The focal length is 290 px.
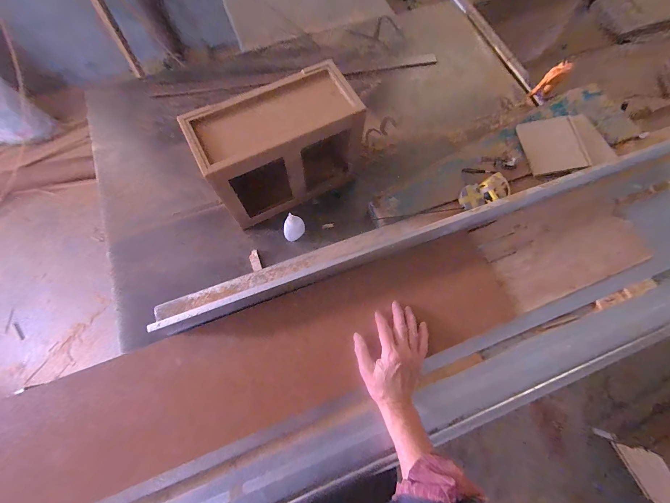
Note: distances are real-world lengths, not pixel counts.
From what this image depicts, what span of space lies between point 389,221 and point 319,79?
11.05 inches

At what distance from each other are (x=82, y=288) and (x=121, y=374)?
1.285 m

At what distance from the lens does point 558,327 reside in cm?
55.7

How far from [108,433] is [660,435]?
172.8cm

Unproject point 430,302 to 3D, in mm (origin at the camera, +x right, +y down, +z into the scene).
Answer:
(180, 95, 541)

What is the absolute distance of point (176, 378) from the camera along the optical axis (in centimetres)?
48.6

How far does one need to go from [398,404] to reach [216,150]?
1.616 feet

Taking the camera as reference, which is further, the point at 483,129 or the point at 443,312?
the point at 483,129

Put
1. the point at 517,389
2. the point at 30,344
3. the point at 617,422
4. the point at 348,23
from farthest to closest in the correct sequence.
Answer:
1. the point at 30,344
2. the point at 617,422
3. the point at 348,23
4. the point at 517,389

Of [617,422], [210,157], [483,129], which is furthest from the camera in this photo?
[617,422]

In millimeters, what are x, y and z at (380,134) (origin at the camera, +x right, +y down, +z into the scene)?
(108, -279, 688)

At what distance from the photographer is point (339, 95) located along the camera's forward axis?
0.489 metres

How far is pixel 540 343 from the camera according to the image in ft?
1.781

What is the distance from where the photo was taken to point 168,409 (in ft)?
1.584

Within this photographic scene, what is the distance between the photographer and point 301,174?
0.532 meters

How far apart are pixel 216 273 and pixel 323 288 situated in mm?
231

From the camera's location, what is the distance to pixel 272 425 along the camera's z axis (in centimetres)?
49.1

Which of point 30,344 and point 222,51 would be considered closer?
point 30,344

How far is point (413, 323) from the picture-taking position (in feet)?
1.655

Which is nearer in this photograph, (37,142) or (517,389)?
(517,389)

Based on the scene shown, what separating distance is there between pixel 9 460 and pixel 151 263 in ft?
1.190

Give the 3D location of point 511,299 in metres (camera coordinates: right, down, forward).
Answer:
(0.339, 0.092, 0.554)

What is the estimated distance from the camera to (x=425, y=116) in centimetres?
72.4
